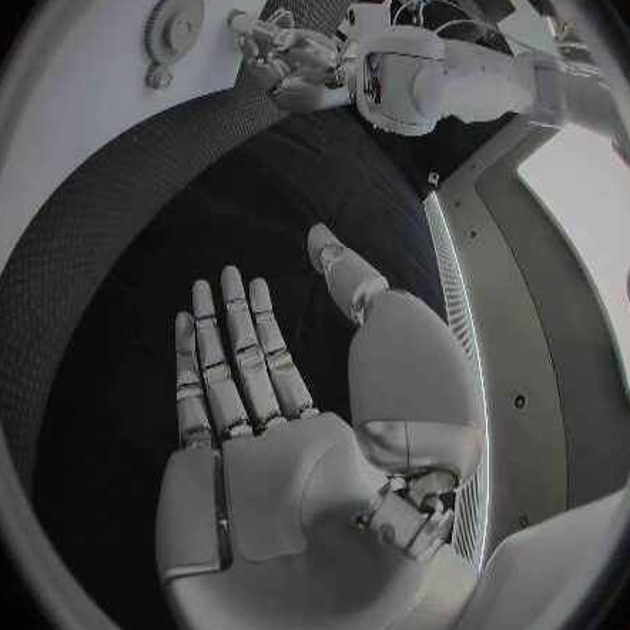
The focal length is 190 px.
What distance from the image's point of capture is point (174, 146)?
0.17 m

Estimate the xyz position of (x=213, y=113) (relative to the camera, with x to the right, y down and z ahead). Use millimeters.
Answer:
(-152, -236, 197)

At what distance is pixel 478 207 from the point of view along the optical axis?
1467mm

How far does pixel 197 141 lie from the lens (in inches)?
8.18

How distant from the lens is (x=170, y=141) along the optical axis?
0.519ft

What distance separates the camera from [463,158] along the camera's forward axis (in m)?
1.63

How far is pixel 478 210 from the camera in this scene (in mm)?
1471

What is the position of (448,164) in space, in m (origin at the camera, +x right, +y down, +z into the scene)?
(1.662, -1.492, 1.750)

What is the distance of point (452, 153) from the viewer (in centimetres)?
163.0

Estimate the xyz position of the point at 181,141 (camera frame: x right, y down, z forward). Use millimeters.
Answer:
(-180, -182, 177)

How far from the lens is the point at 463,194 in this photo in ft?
5.41

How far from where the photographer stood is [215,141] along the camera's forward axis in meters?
0.25
